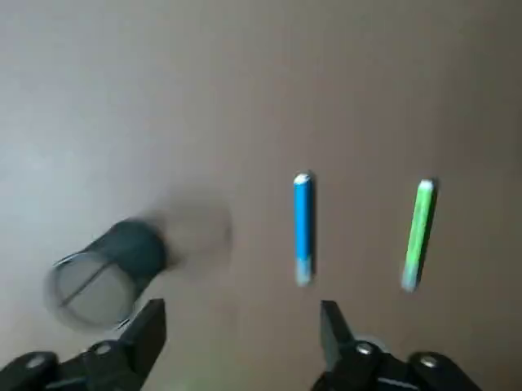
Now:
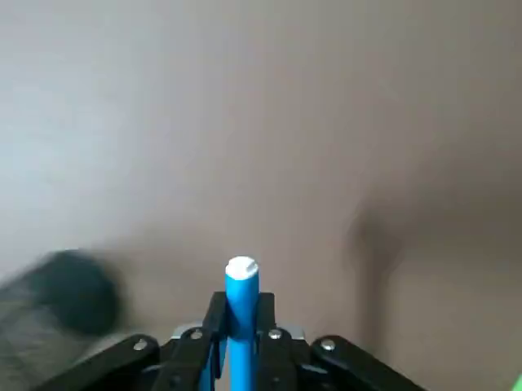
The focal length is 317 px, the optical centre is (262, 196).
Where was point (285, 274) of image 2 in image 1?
[254, 198]
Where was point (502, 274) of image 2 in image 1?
[378, 160]
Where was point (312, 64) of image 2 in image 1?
[233, 65]
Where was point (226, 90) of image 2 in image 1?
[188, 92]
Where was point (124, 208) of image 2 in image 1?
[141, 184]
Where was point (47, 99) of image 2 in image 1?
[76, 126]
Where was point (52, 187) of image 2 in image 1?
[91, 183]
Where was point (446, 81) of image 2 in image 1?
[310, 56]
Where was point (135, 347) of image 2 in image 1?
on the gripper
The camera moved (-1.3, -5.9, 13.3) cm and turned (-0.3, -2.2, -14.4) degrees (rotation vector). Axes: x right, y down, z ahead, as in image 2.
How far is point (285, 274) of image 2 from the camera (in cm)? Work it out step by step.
In image 1: (254, 198)
Lens distortion: small
Corrected for the turn = (254, 198) rotated by (0.3, 2.2, 14.4) degrees = (266, 196)
Parallax in y = 196 - 274 = -78 px
Pixels from centre = 196 - 196 = 0 px
Depth = (focal length × move down - pixels from centre × move ahead) / parallax = (317 × (-5.9) - 0 × 13.3) / (-78) = (-1870.3 - 0) / (-78) = -1870.3 / (-78) = 24.0 cm
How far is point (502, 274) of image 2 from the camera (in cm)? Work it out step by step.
In image 1: (378, 160)
Lens distortion: small
Corrected for the turn = (378, 160) rotated by (0.3, 2.2, 14.4) degrees = (398, 190)
Parallax in x = 398 - 502 = -104 px
Pixels from centre = 398 - 262 = 136 px
Depth = (focal length × move right - pixels from centre × move ahead) / parallax = (317 × (-1.3) - 136 × 13.3) / (-104) = (-412.1 - 1808.8) / (-104) = -2220.9 / (-104) = 21.4 cm
